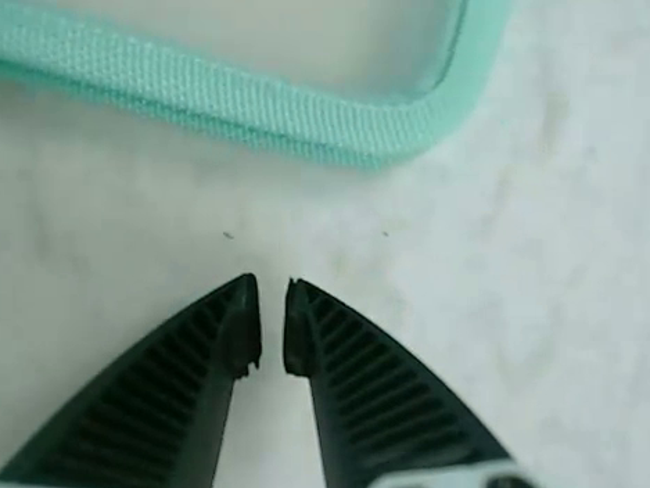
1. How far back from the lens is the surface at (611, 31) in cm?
about 18.3 centimetres
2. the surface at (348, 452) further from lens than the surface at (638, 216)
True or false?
false
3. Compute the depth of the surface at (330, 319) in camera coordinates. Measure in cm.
about 12.3 centimetres
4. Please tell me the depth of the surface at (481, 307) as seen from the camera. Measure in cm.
about 17.5 centimetres
